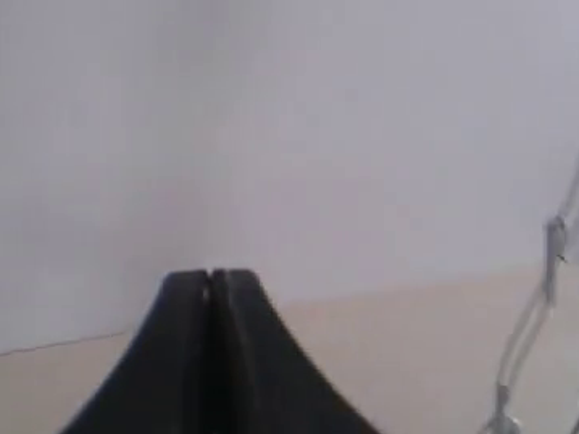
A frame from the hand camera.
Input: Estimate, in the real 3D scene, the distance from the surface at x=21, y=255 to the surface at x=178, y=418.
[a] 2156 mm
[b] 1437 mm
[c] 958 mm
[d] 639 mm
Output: [d]
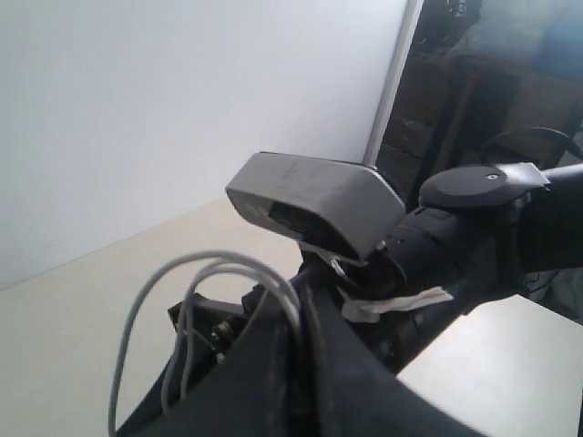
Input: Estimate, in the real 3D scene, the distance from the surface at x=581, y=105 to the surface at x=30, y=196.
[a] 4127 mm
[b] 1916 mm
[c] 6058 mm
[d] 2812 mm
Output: [d]
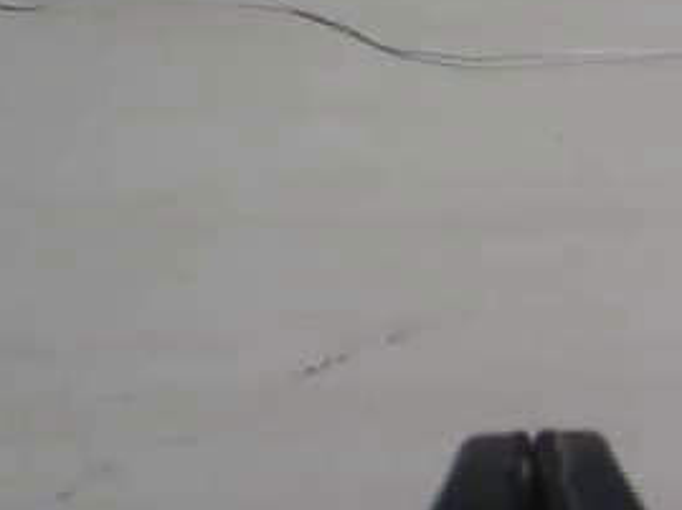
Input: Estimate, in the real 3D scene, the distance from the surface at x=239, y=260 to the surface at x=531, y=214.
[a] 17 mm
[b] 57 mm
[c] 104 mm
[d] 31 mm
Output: [c]
